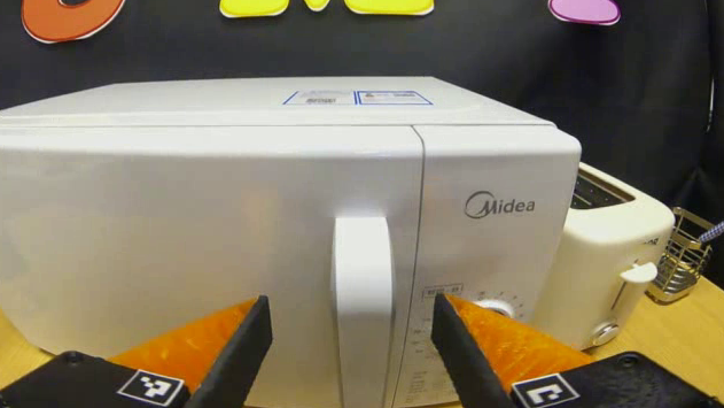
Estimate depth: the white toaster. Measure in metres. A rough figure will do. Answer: Roughly 0.21 metres from the viewpoint.
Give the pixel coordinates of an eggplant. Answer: This image doesn't seem to have an eggplant in it.
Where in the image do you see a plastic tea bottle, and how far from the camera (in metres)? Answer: I can't see the plastic tea bottle here.
